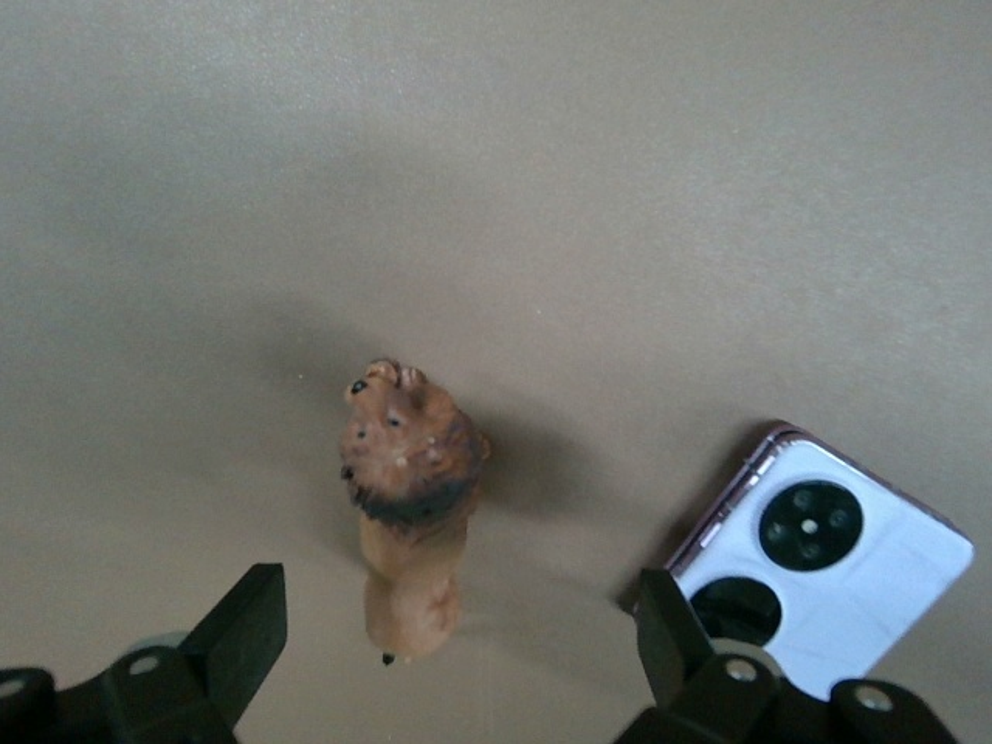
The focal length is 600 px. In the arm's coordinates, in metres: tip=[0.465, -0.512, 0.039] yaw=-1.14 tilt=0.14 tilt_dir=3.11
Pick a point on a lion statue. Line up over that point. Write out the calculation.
Lion statue: at (406, 504)
Where the gripper would land: (478, 534)
Offset right in the picture ≈ -0.007 m
Offset up in the picture ≈ 0.042 m
Picture right, in the arm's axes = (cos(yaw), sin(yaw)) = (cos(-1.14), sin(-1.14)) = (0.418, -0.909)
Picture up, in the arm's axes = (-sin(yaw), cos(yaw)) = (0.909, 0.418)
Move = offset right × picture right + offset up × picture up = -0.007 × (0.418, -0.909) + 0.042 × (0.909, 0.418) = (0.035, 0.024) m
Goal = tip + move = (0.465, -0.512) + (0.035, 0.024) = (0.500, -0.488) m
Distance to move = √(0.035² + 0.024²) = 0.042 m
Lined up to begin with (within 0.02 m)? 0.042 ≥ 0.02, so no
